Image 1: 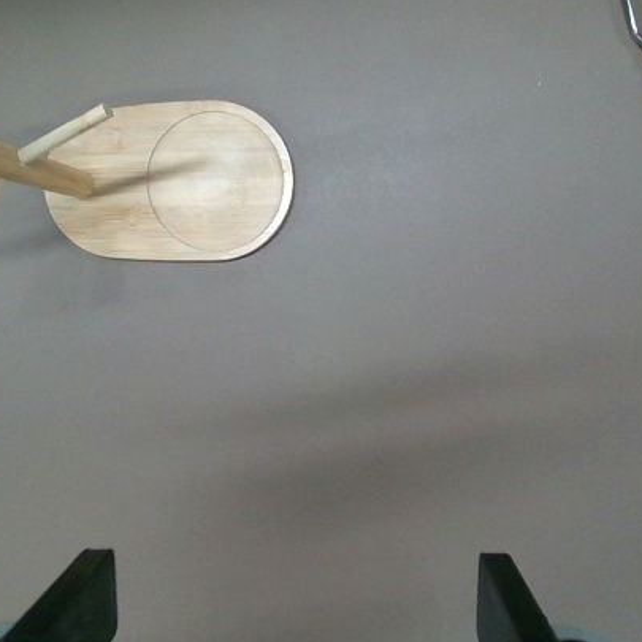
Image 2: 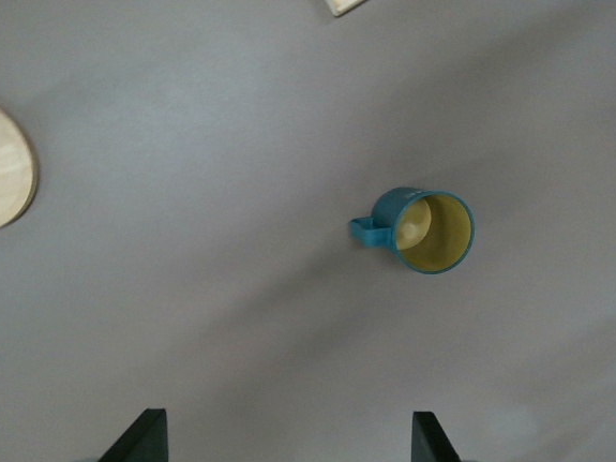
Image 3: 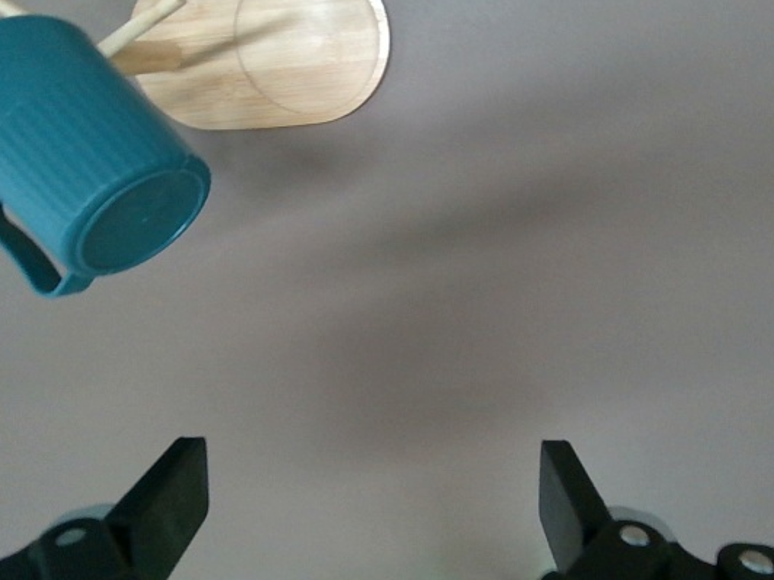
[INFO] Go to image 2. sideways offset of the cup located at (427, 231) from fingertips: Right 5 inches.
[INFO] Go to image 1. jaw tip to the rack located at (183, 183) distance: 17 inches.
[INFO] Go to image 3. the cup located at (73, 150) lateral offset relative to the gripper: Left 5 inches.
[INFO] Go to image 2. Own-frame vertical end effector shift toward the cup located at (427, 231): Up.
